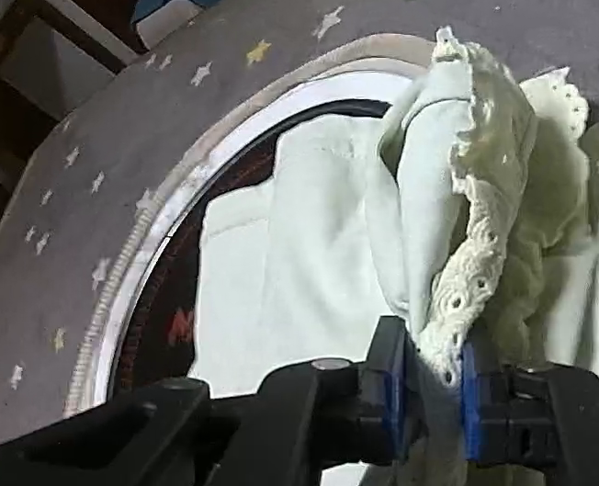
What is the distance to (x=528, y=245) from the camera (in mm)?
160

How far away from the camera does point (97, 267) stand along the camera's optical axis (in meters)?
0.489

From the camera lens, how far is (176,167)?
470mm

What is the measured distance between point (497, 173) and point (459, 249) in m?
0.024

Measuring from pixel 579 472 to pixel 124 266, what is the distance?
415 mm

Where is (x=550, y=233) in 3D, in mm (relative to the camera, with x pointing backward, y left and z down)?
(-164, -63, -2)

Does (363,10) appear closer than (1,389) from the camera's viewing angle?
Yes

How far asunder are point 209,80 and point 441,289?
1.372 feet

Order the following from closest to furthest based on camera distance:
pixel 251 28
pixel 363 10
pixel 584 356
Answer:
1. pixel 584 356
2. pixel 363 10
3. pixel 251 28

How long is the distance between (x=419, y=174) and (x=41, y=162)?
0.772 m

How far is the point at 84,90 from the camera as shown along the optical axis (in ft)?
10.368

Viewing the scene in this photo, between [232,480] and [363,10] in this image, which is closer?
[232,480]

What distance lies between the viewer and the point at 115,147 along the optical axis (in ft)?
1.983

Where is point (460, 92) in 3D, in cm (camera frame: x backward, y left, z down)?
(-14.6, -3.5, -3.3)

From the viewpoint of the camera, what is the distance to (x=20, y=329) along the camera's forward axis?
563 millimetres

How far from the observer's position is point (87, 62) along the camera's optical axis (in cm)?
298.7

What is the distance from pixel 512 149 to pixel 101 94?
0.693 meters

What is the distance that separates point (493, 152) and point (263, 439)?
9.2cm

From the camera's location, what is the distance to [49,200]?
0.700 metres

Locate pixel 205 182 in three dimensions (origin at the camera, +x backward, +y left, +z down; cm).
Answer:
(-43.0, 6.0, -3.7)

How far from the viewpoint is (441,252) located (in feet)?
0.451

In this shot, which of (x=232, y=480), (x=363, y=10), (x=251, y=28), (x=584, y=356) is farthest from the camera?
(x=251, y=28)
